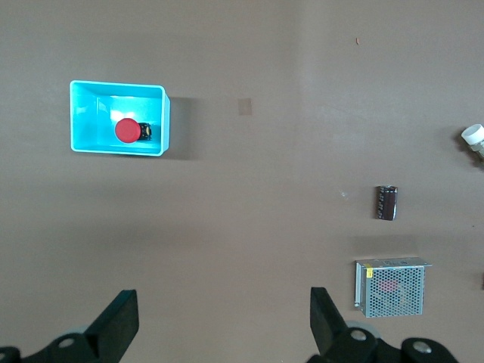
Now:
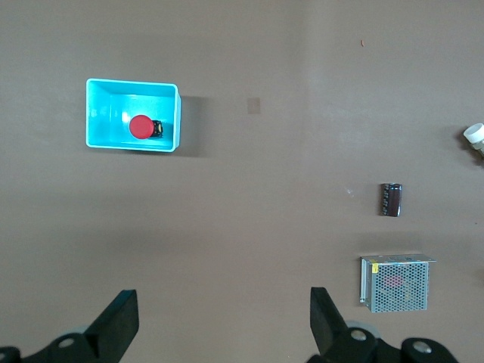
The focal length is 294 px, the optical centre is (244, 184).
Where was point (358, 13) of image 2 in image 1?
[353, 10]
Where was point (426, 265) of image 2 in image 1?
[421, 269]
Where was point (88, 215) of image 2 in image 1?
[77, 220]
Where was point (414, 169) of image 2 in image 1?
[410, 171]
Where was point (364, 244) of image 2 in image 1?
[358, 248]
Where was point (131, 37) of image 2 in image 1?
[118, 36]
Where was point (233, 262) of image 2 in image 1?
[225, 267]
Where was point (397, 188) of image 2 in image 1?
[392, 191]
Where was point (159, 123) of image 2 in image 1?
[148, 126]
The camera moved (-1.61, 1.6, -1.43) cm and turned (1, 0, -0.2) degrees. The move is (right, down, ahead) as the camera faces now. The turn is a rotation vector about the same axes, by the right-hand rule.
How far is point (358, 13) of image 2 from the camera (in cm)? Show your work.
In image 1: (353, 10)
Lens distortion: small
Corrected for the turn = (353, 10) rotated by (-1, 0, 0.2) degrees = (352, 17)
Disparity in x = 352 - 358 = -6 px, too small to triangulate
Depth ≈ 52.8 cm
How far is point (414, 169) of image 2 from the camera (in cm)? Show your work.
In image 1: (410, 171)
Lens distortion: small
Corrected for the turn = (410, 171) rotated by (-1, 0, 0.2) degrees = (410, 177)
Disparity in y = 177 - 169 = 8 px, too small to triangulate
Depth ≈ 56.5 cm
